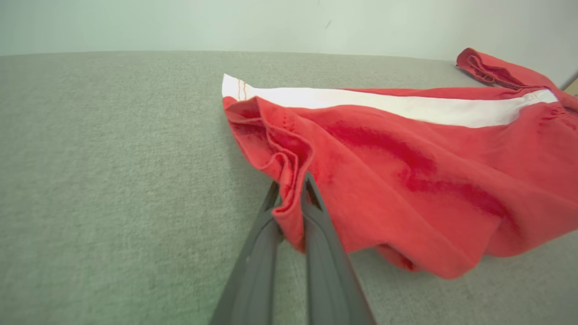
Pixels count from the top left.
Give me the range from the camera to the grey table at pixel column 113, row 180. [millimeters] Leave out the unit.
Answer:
129
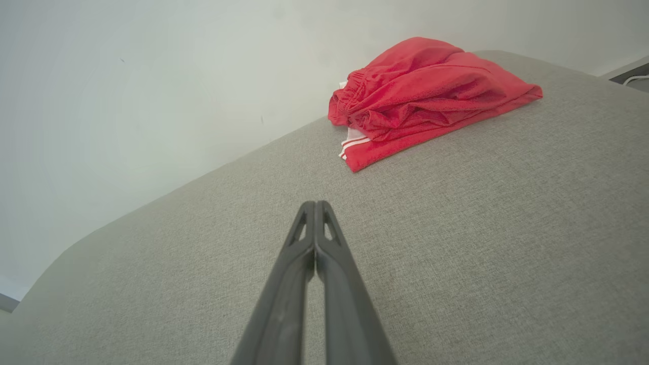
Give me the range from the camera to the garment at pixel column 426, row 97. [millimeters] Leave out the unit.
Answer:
240
